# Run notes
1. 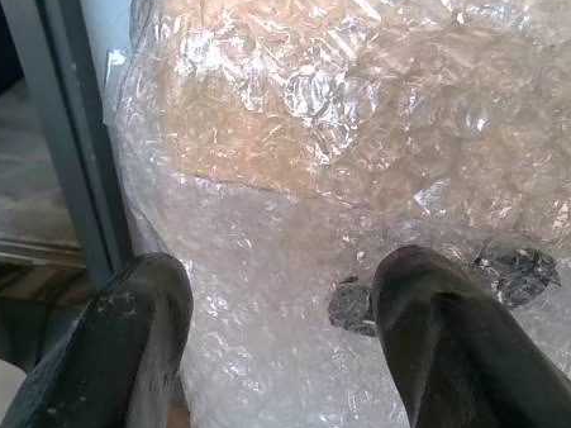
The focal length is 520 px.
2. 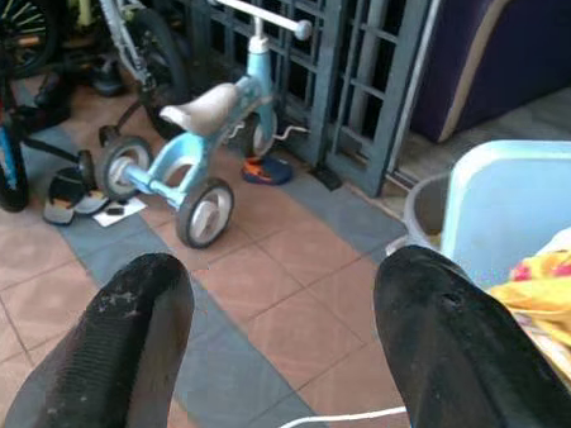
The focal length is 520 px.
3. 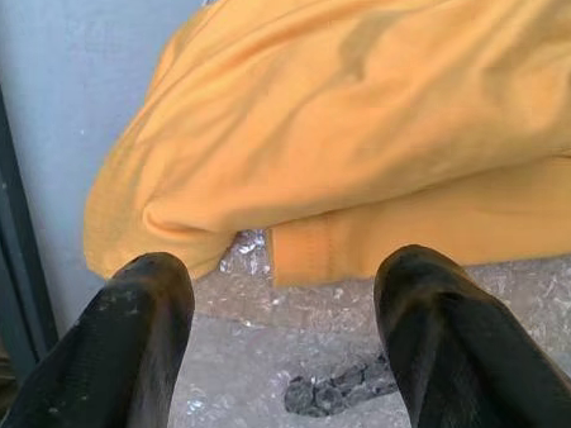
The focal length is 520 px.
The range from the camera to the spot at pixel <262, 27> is 20.5 cm.
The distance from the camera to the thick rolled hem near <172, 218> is 17.7 cm.
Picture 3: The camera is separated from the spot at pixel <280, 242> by 16.9 cm.
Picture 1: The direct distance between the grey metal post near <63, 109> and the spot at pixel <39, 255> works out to 38.1 cm.
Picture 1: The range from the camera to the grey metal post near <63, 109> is 72.5 cm.
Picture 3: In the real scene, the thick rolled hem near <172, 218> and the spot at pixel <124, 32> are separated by 56.4 cm, point to point.
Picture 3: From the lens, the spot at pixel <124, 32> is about 66.1 cm away.
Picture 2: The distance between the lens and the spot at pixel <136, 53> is 145.1 cm.
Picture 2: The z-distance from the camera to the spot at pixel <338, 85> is 137.6 cm.
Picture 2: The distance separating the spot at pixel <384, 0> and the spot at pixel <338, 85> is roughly 24.2 cm.
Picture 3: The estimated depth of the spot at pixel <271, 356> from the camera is 18.8 cm.
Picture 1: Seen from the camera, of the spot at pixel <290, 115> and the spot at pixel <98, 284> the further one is the spot at pixel <98, 284>.
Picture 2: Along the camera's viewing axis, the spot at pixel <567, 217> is 44.8 cm out.
